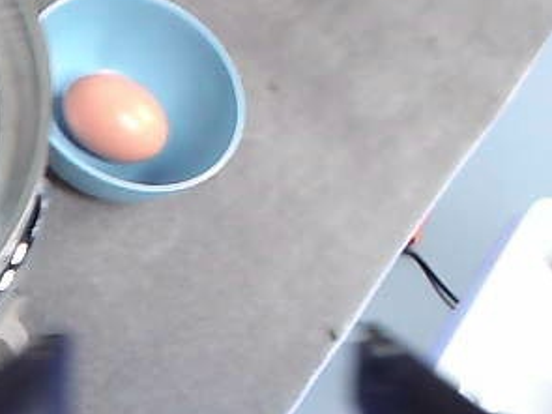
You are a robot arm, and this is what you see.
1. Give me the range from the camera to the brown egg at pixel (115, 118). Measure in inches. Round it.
17
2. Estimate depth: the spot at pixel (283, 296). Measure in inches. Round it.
19
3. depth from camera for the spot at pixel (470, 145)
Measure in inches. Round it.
23
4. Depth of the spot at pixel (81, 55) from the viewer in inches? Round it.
18
